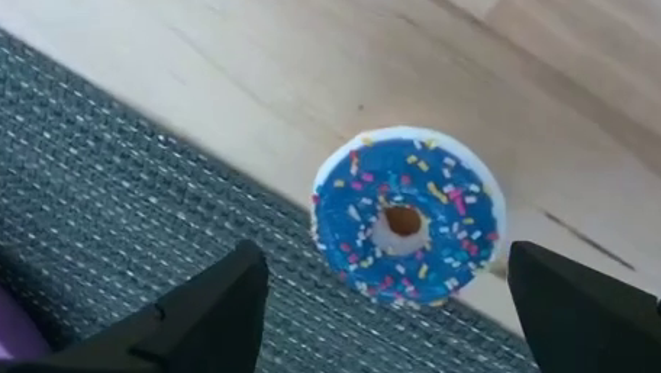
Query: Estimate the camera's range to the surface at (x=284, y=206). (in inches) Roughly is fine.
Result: 6 inches.
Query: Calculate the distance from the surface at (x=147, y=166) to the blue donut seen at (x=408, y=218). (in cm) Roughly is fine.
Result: 8 centimetres.
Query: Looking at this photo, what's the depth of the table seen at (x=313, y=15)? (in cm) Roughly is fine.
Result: 12 centimetres.
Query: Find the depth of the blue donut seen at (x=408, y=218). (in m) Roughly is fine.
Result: 0.12 metres.
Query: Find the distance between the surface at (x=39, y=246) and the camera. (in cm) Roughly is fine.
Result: 18 centimetres.
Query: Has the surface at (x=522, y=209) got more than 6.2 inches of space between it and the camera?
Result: No.
